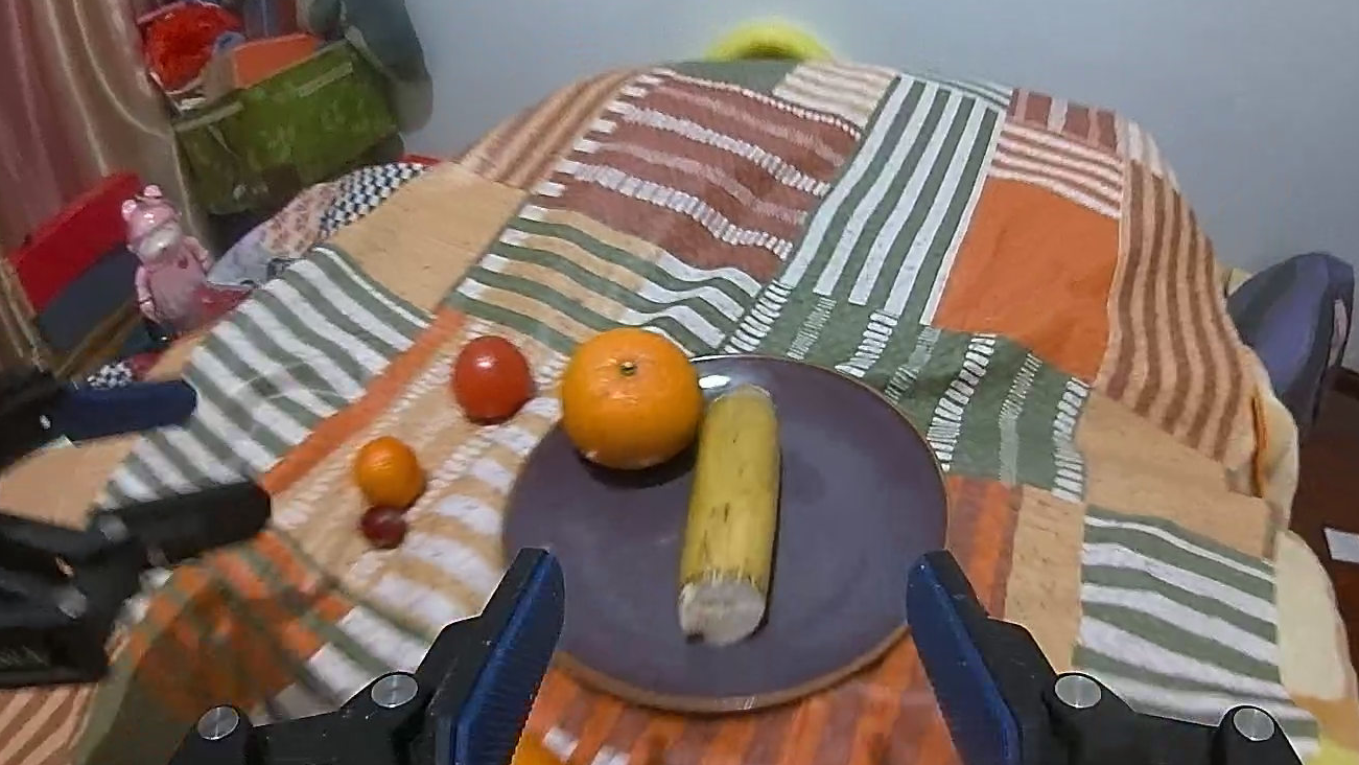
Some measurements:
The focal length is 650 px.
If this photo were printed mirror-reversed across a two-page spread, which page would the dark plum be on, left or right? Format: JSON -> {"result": "right"}
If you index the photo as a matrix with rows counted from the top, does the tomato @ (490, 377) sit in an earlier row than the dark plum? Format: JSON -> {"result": "yes"}
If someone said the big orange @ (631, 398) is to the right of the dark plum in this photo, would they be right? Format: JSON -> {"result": "yes"}
